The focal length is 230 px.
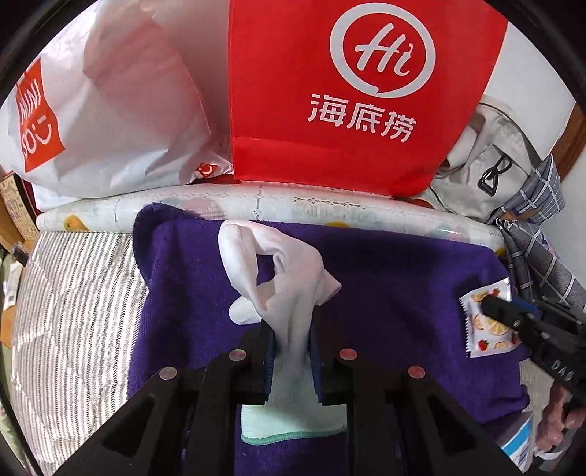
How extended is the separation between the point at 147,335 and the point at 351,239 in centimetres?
15.3

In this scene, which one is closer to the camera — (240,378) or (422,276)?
(240,378)

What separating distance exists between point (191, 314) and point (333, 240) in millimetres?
113

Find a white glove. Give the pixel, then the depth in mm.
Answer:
(278,278), 110 mm

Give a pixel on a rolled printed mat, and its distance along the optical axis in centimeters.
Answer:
(293, 205), 16.5 centimeters

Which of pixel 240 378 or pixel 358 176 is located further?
pixel 358 176

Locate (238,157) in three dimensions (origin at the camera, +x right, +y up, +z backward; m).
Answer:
(-0.049, 0.094, -0.199)

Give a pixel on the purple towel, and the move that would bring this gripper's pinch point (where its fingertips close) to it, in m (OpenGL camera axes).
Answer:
[385,278], offset (0.080, 0.014, -0.046)

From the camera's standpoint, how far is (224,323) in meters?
0.15

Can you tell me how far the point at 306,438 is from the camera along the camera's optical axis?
10.7 cm

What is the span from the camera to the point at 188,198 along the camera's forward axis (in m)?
0.15

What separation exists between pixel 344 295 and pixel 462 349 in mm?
140

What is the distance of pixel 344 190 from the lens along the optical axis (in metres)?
0.23

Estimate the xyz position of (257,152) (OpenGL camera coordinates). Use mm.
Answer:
(-30, 95, -193)

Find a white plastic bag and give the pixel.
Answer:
[110, 117]

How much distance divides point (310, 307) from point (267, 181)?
0.518ft

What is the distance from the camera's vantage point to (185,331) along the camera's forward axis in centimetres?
13.2

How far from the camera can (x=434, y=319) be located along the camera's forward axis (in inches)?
6.56

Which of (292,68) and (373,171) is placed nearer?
(292,68)

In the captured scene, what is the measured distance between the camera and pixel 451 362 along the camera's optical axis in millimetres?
149

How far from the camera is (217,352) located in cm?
13.6

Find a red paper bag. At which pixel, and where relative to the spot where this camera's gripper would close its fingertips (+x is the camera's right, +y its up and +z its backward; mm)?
[352,95], offset (49, 158, -8)
